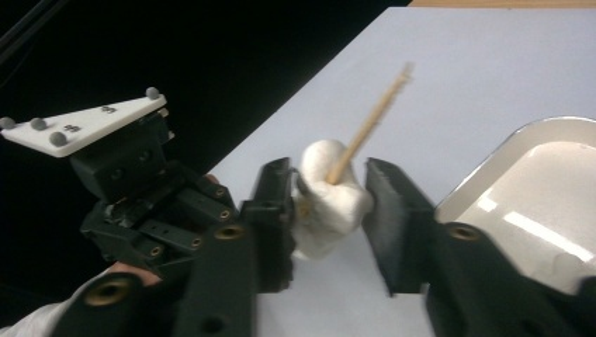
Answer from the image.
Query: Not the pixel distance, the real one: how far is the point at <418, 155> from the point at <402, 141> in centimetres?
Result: My estimate is 2.7 centimeters.
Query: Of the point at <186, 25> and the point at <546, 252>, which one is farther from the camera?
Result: The point at <186, 25>, it's more distant.
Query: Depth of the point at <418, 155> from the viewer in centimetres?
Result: The camera is 28.0 centimeters from the point at <418, 155>.
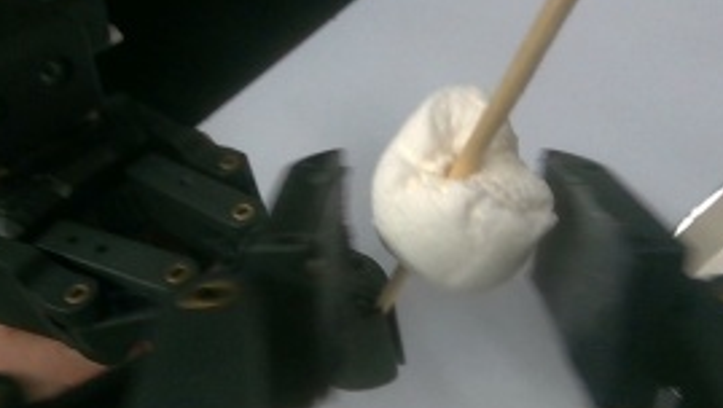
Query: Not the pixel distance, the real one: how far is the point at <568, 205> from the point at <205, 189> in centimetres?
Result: My estimate is 10.0 centimeters.
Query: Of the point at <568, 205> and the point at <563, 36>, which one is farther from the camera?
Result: The point at <563, 36>, it's more distant.
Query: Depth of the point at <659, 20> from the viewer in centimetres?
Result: The camera is 27.8 centimeters from the point at <659, 20>.
